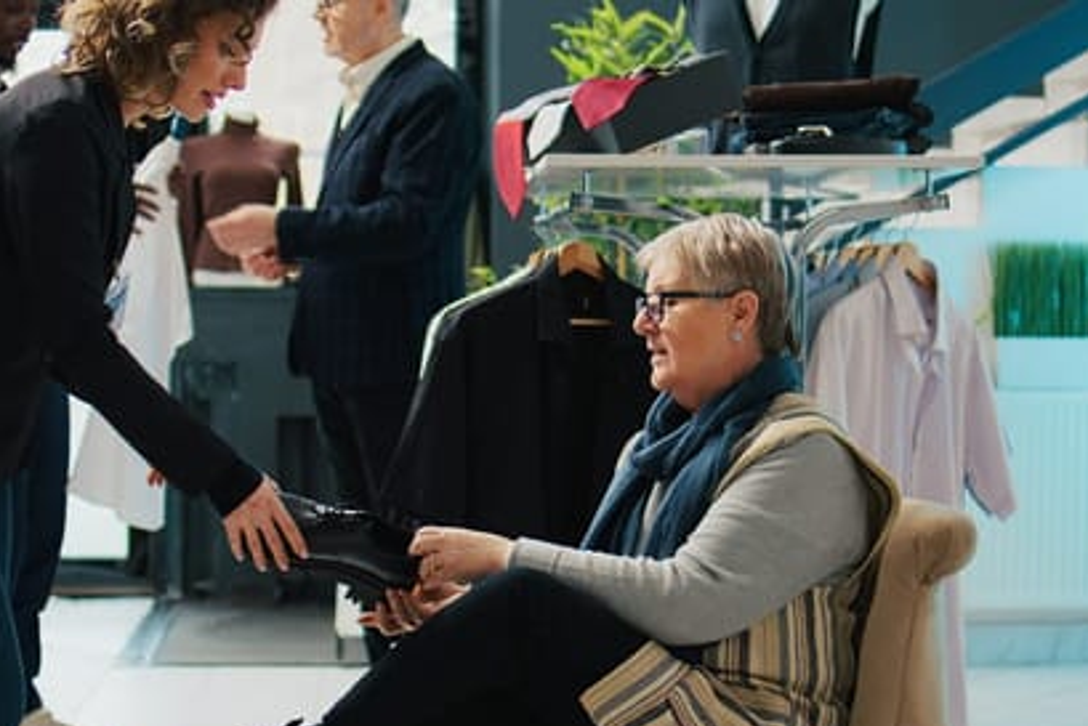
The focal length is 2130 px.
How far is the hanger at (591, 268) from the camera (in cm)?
355.1
